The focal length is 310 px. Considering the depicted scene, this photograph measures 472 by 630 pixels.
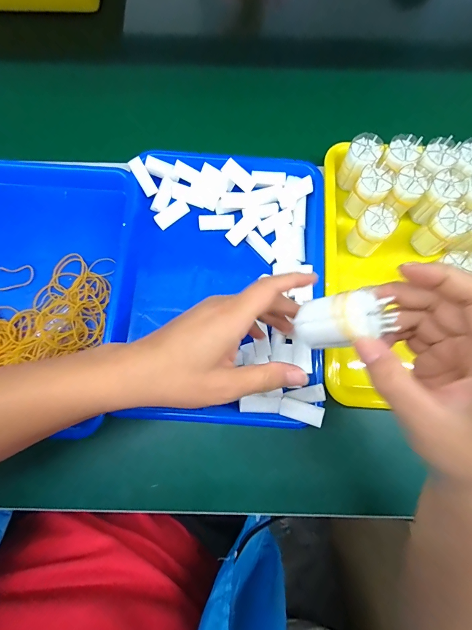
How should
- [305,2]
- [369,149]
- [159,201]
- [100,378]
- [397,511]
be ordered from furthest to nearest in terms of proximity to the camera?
[305,2] → [159,201] → [369,149] → [397,511] → [100,378]

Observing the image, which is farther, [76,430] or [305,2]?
[305,2]

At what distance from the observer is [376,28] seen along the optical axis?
124.2cm

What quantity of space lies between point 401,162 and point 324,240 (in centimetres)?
12.2

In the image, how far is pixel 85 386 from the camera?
23.7 centimetres

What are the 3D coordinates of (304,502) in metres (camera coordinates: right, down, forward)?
(0.076, 0.207, 0.344)

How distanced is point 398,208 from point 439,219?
5.2cm

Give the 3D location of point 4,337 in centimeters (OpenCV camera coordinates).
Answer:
(-27.1, 2.6, 36.4)

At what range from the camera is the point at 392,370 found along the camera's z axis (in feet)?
0.628

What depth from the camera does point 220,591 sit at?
0.954 ft

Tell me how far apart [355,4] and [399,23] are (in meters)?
0.189

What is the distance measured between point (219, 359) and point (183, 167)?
286mm

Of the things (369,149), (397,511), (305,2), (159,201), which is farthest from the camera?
(305,2)

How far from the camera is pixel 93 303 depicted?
0.383m

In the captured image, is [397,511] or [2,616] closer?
[2,616]

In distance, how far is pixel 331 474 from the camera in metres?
0.346

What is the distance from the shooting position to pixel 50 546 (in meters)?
0.324

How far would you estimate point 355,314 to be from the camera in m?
0.211

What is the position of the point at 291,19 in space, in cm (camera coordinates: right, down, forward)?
(22.1, -118.1, 124.2)

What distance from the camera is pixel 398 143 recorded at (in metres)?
0.364

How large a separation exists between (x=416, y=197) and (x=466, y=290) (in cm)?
21.8

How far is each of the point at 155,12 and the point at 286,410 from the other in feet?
4.847
